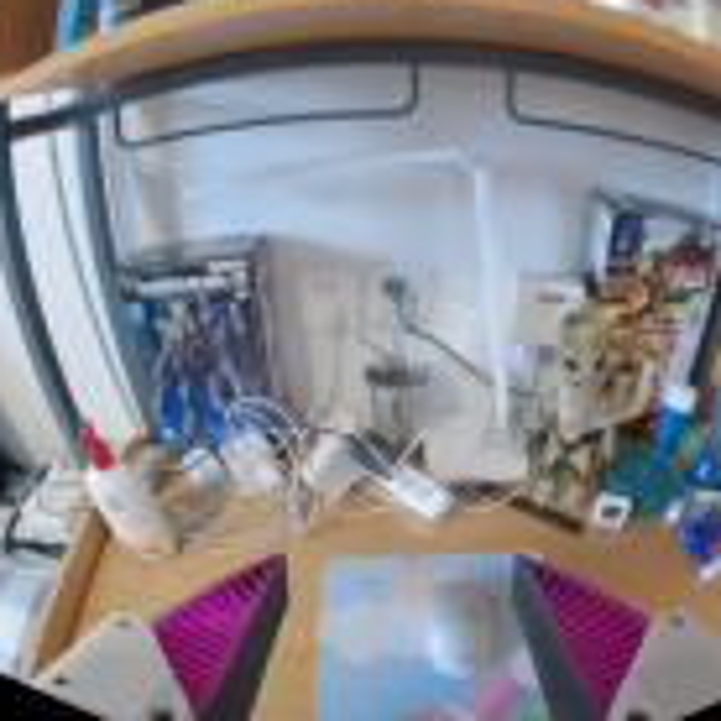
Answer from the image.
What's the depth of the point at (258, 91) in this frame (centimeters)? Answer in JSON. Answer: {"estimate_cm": 45.9}
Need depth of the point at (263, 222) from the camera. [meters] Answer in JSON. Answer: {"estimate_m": 0.551}
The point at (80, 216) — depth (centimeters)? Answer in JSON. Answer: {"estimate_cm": 53.6}
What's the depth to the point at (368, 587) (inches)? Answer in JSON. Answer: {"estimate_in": 18.0}
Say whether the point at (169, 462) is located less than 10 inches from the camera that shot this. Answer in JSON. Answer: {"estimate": false}
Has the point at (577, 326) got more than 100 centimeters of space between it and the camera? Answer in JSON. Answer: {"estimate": false}
